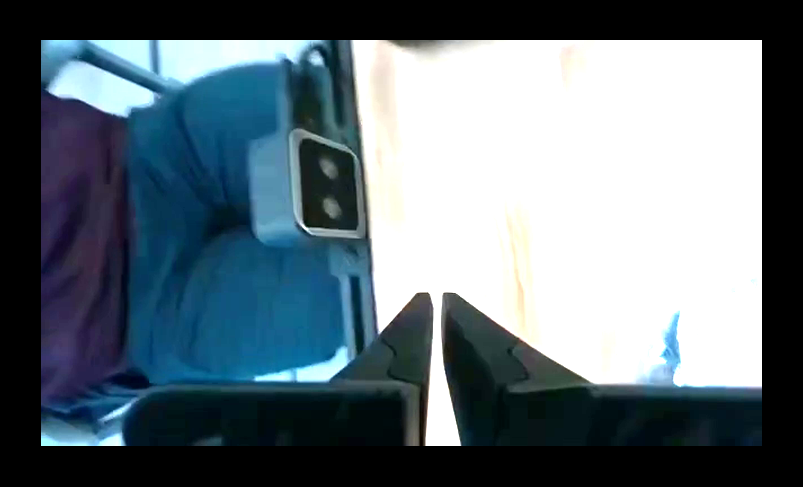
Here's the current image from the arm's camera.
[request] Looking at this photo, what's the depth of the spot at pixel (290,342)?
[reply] 0.470m.
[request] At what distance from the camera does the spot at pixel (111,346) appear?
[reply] 0.506m.
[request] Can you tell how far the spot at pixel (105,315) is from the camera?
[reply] 0.488m.
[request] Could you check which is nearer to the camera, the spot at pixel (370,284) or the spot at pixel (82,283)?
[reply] The spot at pixel (370,284).
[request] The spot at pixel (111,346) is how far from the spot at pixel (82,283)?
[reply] 0.101m.
